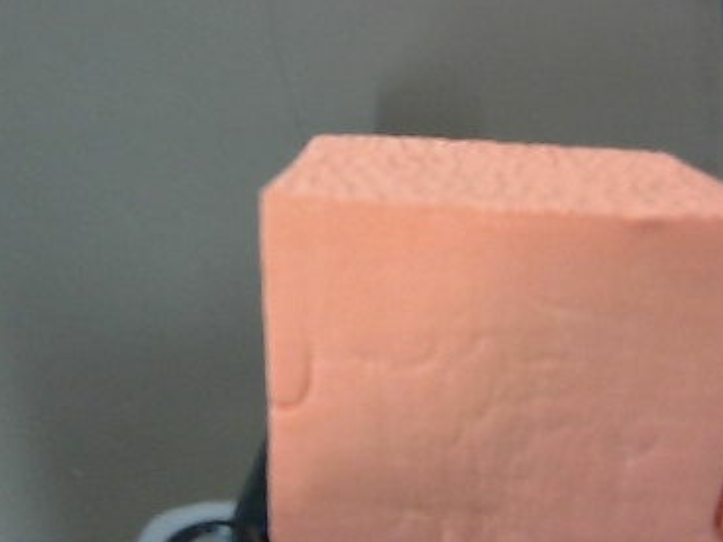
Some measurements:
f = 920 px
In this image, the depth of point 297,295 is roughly 4.1 inches.
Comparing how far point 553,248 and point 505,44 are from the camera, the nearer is point 553,248.
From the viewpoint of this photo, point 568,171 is 4.9 inches away.
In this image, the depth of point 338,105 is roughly 7.1 inches.
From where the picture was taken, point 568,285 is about 3.9 inches away.
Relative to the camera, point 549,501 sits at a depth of 4.2 inches.
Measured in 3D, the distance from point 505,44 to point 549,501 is 3.9 inches.
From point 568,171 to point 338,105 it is 2.7 inches.
